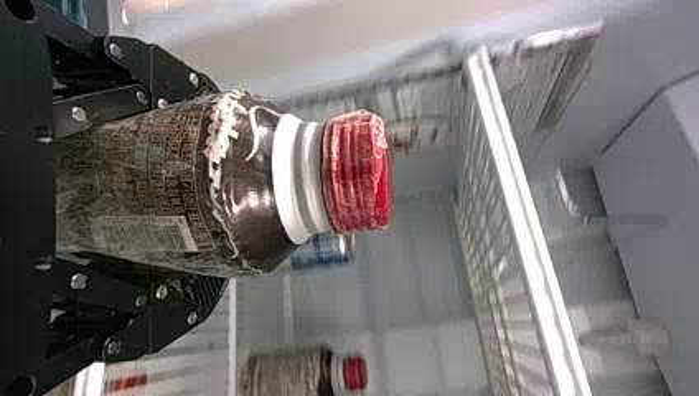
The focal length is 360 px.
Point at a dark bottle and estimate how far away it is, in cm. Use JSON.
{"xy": [201, 183], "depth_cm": 10.2}
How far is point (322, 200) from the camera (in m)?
0.112
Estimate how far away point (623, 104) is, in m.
0.367
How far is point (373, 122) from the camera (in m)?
0.107
